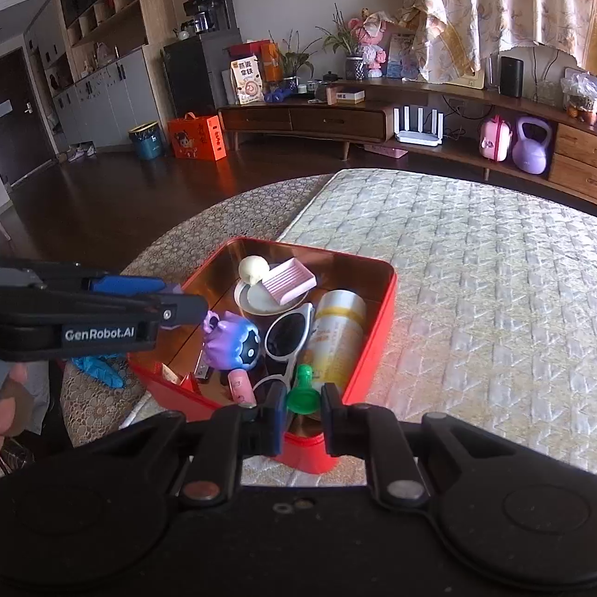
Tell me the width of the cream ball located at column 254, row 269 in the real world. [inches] approximately 1.2 in
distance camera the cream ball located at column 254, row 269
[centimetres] approximately 33.7 cm
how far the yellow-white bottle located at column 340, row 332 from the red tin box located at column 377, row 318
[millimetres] approximately 31 mm
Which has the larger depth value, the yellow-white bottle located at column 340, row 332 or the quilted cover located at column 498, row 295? the quilted cover
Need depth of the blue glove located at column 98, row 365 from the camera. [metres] approximately 0.325 m
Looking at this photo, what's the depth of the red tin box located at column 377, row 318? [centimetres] approximately 25.7 cm
